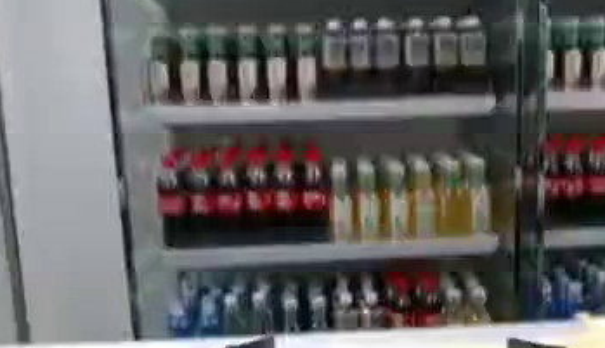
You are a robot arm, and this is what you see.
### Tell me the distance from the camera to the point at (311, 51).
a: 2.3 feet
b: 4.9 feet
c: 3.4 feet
b: 4.9 feet

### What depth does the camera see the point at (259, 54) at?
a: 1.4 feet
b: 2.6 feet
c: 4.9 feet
c: 4.9 feet

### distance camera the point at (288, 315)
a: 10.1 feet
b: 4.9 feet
b: 4.9 feet

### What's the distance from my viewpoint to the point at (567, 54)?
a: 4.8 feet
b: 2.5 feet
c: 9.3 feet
a: 4.8 feet

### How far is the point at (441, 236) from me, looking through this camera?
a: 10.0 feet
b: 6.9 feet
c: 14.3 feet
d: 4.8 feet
d: 4.8 feet

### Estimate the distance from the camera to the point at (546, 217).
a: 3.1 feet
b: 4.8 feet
b: 4.8 feet

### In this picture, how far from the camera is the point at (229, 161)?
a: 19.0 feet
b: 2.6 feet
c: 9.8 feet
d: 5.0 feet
d: 5.0 feet

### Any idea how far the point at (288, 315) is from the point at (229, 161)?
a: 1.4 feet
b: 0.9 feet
a: 1.4 feet

